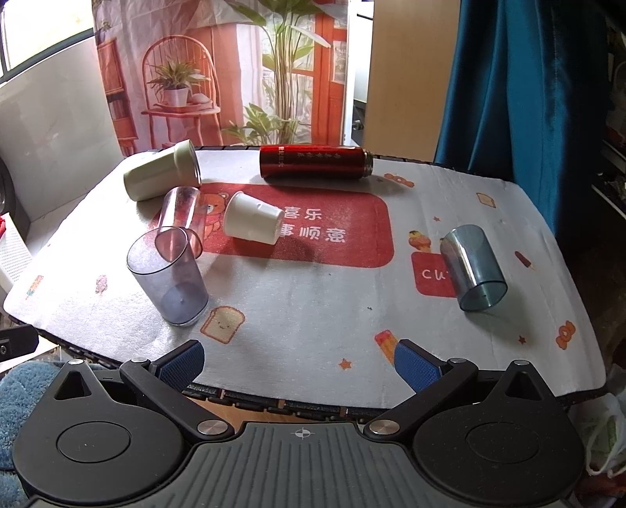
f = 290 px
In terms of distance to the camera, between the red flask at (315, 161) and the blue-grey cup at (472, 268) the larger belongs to the red flask.
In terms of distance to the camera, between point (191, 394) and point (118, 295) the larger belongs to point (118, 295).
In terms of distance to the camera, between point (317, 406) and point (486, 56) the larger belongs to point (486, 56).
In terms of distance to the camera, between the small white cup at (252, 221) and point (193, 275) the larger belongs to the small white cup at (252, 221).
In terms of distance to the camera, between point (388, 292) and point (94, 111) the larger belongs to point (94, 111).
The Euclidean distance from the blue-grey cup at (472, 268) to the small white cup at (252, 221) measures 270 mm.
